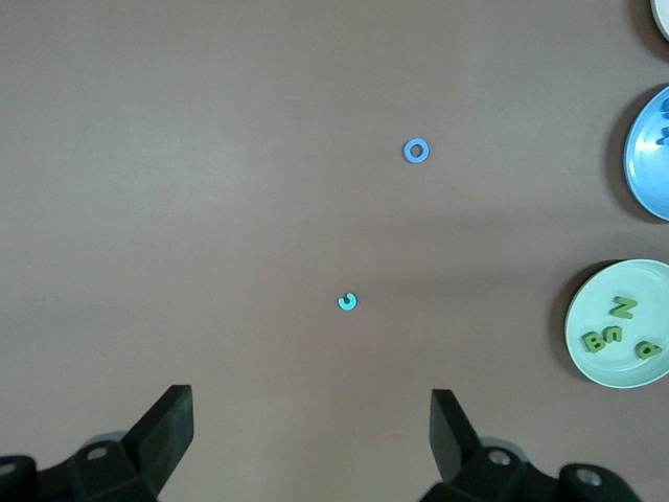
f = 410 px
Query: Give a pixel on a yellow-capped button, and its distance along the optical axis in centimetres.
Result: I can't tell, because I don't see any yellow-capped button.
Query: What's the distance from my viewpoint to the surface at (93, 25) in centimetres? Tell me briefly.
Result: Estimated at 52.0 cm.
Query: How far does the camera sit from the surface at (552, 435) in centimetres? Tell me briefly.
Result: Looks like 64.4 cm.
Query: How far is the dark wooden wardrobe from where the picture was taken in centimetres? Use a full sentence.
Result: No dark wooden wardrobe in view, so I can't say.
